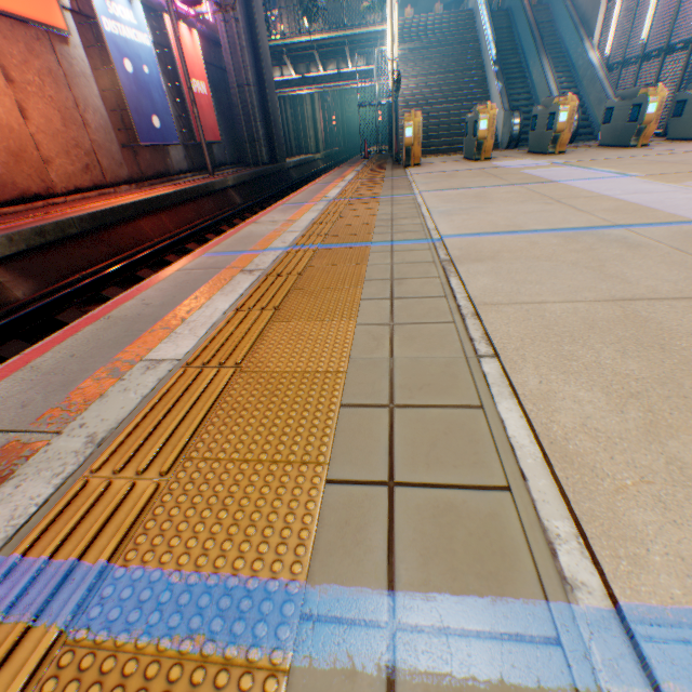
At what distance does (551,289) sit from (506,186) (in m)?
4.37

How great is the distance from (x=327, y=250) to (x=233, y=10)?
14.9 m

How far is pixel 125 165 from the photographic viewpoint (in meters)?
12.3

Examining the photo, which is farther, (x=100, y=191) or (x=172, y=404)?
(x=100, y=191)

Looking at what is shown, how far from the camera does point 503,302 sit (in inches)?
75.9

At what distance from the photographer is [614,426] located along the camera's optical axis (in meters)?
1.09

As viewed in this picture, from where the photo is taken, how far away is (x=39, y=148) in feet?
30.5

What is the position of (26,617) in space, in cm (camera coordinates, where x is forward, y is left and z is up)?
(77, 71, -61)

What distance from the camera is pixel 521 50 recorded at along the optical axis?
16625 millimetres

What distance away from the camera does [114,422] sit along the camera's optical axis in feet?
4.47

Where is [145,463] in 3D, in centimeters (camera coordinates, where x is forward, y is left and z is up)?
(114, 66, -39)

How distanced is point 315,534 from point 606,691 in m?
0.62

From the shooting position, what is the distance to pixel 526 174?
21.6 feet

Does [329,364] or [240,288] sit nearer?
[329,364]

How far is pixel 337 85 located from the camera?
77.4 ft

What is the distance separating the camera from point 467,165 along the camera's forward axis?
9.14 meters

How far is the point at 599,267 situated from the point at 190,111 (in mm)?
18206

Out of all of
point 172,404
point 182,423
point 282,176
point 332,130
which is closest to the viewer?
point 182,423

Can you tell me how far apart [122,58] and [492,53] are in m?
14.9

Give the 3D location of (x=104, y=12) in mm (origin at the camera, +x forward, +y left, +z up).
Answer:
(10625, 7421, 10243)

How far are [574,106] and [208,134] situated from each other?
15.1m

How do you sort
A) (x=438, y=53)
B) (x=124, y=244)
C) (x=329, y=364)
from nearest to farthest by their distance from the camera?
(x=329, y=364) → (x=124, y=244) → (x=438, y=53)

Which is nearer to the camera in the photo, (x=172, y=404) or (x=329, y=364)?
(x=172, y=404)
